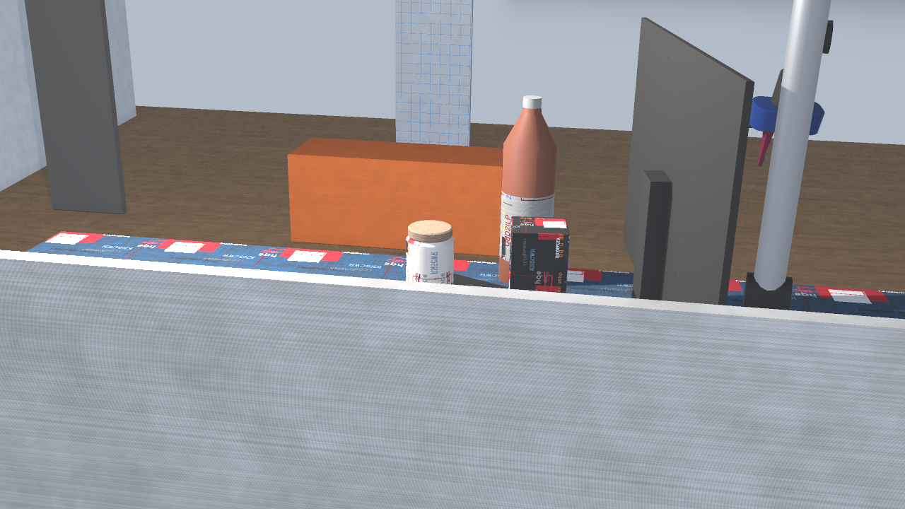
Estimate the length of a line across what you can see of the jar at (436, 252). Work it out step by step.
Physical size ≈ 7.2 cm
Edges: (406, 252), (453, 252)
Size in the image = 453 − 406 = 47 px
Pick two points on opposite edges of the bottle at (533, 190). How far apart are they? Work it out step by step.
Physical size ≈ 8.5 cm
Edges: (502, 189), (554, 191)
Size in the image = √((554 − 502)² + (191 − 189)²) = 52 px
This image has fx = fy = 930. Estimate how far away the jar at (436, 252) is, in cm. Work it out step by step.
Depth = focal length × physical size / size in the image = 930 × 7.2 / 47 = 142.5 cm
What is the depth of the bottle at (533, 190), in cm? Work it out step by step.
Depth = focal length × physical size / size in the image = 930 × 8.5 / 52 = 152.0 cm
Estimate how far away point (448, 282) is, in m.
1.432
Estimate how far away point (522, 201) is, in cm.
151.5
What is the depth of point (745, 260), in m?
3.576
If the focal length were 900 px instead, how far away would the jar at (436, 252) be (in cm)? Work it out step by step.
Depth = focal length × physical size / size in the image = 900 × 7.2 / 47 = 137.9 cm
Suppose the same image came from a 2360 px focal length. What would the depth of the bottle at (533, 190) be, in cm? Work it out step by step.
Depth = focal length × physical size / size in the image = 2360 × 8.5 / 52 = 385.8 cm
